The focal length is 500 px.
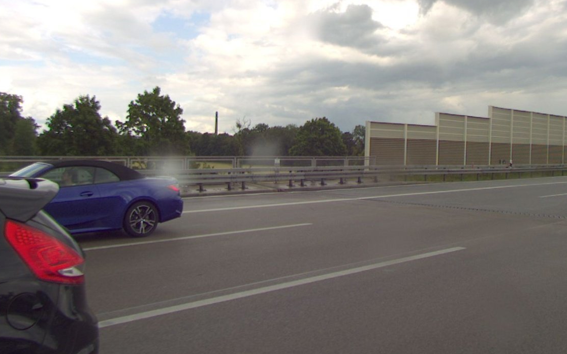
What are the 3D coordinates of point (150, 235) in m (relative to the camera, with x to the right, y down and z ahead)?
(-2.42, 1.02, 9.25)

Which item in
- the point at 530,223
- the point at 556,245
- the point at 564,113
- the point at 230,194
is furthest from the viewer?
the point at 564,113

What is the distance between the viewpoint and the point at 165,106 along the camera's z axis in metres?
52.7

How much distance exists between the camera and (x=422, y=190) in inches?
803

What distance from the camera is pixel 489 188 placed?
21398 mm

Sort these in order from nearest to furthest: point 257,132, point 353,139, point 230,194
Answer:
point 230,194
point 257,132
point 353,139

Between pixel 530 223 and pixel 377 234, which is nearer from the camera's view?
pixel 377 234

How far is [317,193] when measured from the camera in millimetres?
18780

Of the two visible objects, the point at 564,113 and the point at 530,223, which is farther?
the point at 564,113

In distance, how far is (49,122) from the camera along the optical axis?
4523 cm

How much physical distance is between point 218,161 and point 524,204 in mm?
12022

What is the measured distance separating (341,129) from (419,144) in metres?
39.6

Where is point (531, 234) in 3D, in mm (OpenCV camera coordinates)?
(4608, 1035, 9413)

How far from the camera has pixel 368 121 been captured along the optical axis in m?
32.6

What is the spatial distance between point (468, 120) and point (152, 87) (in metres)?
32.1

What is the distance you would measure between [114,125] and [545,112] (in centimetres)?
4166

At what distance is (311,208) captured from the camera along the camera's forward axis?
1350cm

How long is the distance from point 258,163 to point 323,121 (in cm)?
5086

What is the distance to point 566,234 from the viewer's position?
940cm

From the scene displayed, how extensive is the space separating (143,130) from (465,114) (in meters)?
30.7

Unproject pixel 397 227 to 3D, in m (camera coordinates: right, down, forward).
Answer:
(2.31, 0.99, 10.28)

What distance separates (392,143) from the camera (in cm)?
3404

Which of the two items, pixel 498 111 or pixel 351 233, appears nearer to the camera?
pixel 351 233
